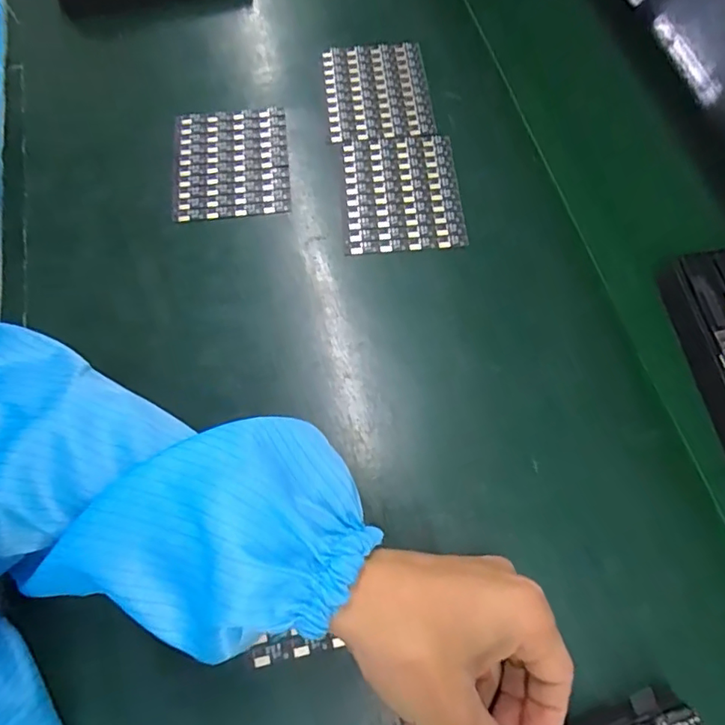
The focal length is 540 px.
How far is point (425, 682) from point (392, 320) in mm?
203

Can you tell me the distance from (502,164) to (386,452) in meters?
0.230

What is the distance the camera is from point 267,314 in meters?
0.354

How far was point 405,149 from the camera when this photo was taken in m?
0.404

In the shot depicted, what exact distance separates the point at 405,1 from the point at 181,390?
1.375 feet

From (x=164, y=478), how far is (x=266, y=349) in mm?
138

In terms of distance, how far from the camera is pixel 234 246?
1.228 ft

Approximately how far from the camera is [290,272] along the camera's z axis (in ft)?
1.182

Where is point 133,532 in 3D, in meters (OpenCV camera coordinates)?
(-0.093, 0.069, 0.218)

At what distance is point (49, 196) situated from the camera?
0.413 meters

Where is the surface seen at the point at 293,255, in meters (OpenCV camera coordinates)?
(-0.047, -0.072, 0.364)

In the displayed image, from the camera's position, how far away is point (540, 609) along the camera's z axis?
22.2cm

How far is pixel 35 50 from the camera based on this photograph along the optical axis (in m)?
0.517

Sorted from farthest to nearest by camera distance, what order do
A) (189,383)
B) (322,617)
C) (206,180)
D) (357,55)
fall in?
(357,55) > (206,180) > (189,383) > (322,617)

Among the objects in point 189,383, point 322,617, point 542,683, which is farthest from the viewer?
point 189,383

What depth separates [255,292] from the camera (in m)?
0.359

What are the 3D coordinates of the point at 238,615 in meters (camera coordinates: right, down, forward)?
(-0.046, 0.094, 0.198)

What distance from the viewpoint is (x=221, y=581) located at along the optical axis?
199 millimetres

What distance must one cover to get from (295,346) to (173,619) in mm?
173

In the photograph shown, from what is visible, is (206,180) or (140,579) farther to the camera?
(206,180)

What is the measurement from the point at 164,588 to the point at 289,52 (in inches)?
16.97

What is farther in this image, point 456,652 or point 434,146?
point 434,146

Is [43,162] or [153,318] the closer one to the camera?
[153,318]
